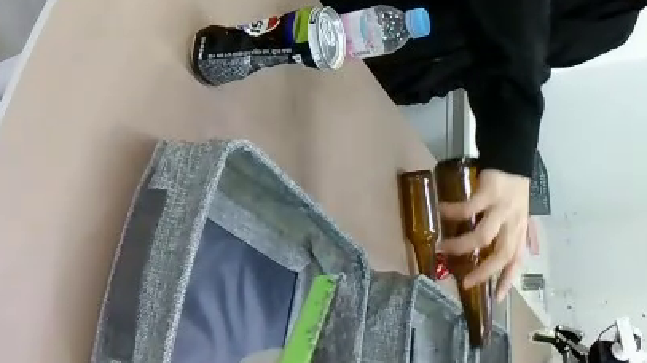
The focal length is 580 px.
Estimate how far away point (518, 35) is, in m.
0.661
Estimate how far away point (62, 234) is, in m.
0.343
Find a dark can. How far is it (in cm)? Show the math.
Pixel: (228, 53)
Edges: (192, 56), (345, 35)
Size in pixels = √((345 - 192)² + (56 - 35)²) = 154 px
Actual size ≈ 13.9 cm
Depth = focal length · actual size / size in pixels = 580 · 13.9 / 154 = 52.4 cm
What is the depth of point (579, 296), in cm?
353.6
